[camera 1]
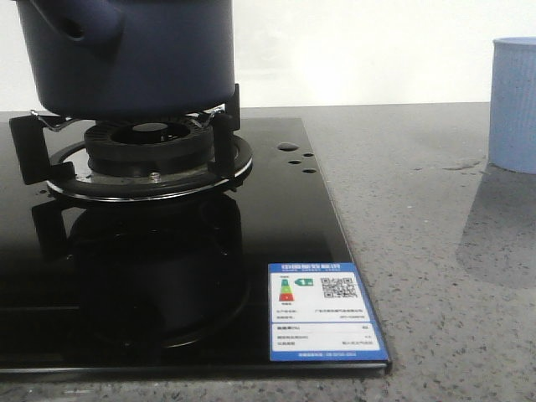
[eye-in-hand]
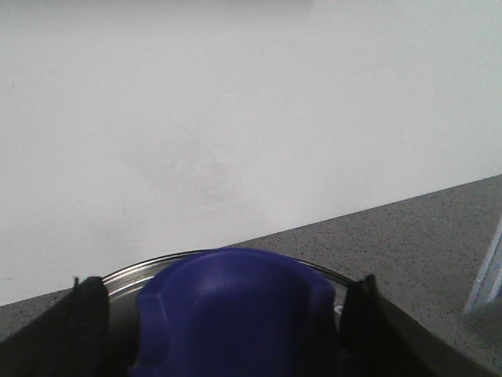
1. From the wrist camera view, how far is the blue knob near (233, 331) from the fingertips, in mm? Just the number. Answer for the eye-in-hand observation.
8
